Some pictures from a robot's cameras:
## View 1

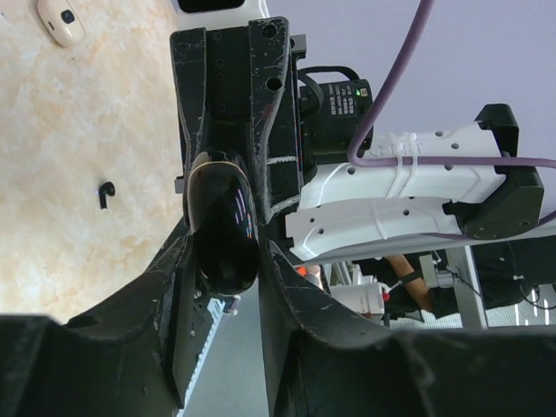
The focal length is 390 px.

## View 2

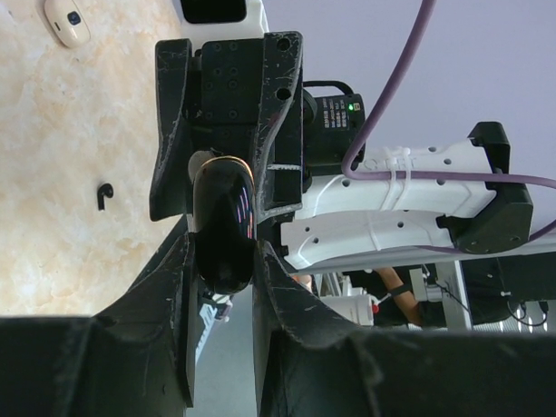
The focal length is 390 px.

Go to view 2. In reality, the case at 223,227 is 21 mm wide.
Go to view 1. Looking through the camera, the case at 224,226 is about 131 mm away.
